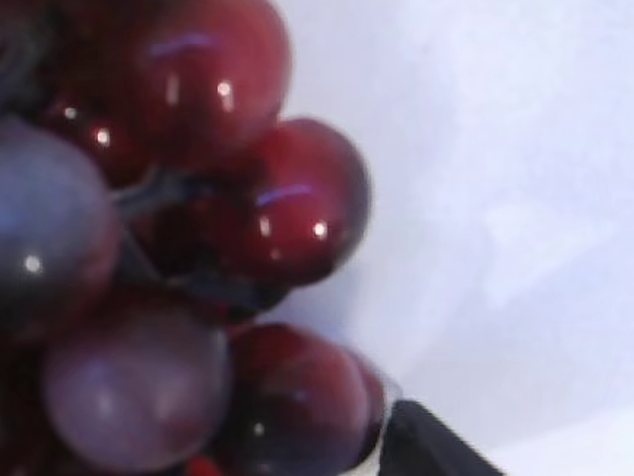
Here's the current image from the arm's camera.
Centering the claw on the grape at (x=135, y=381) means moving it 0.7 centimetres left and 4.0 centimetres up.
